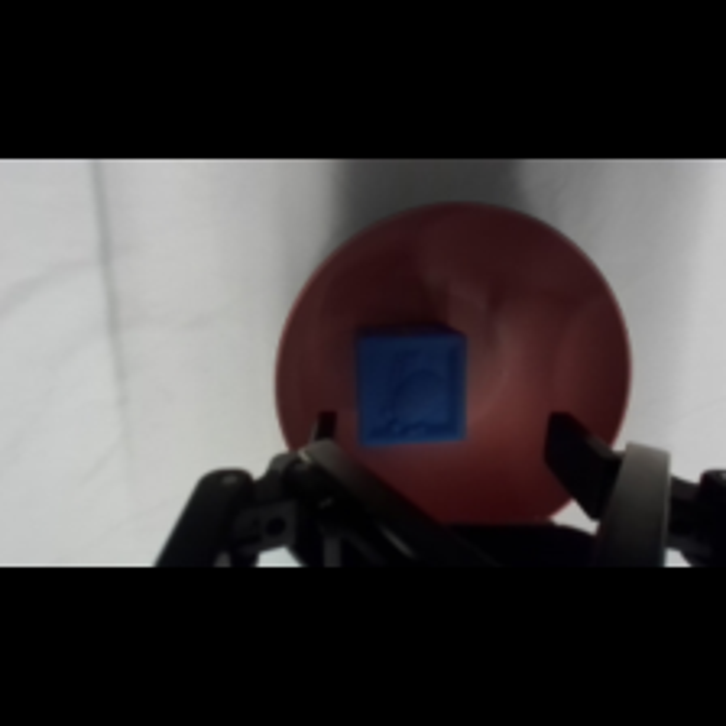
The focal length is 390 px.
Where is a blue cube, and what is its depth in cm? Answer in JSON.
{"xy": [409, 387], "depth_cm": 20.8}
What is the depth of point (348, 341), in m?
0.247
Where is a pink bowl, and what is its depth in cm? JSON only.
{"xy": [487, 325], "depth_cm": 24.8}
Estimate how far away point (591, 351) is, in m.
0.215
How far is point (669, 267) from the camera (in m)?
0.243
